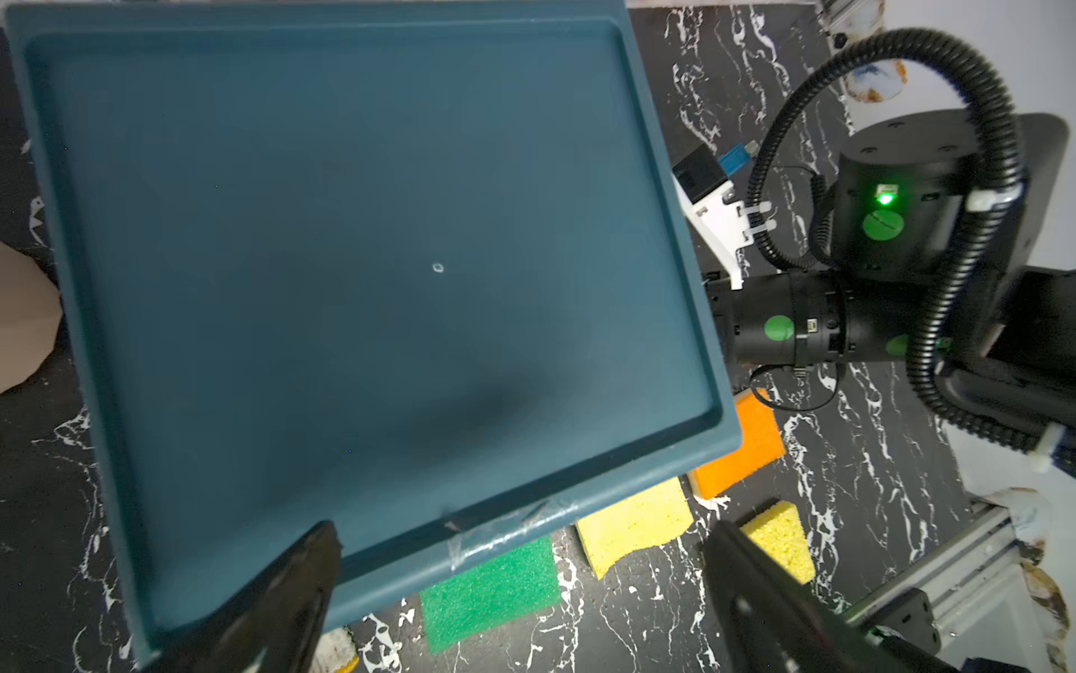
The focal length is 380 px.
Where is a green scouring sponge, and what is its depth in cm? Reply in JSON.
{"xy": [513, 585], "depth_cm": 32.0}
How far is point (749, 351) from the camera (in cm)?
23.8
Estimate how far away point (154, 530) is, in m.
0.101
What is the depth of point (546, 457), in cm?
13.0
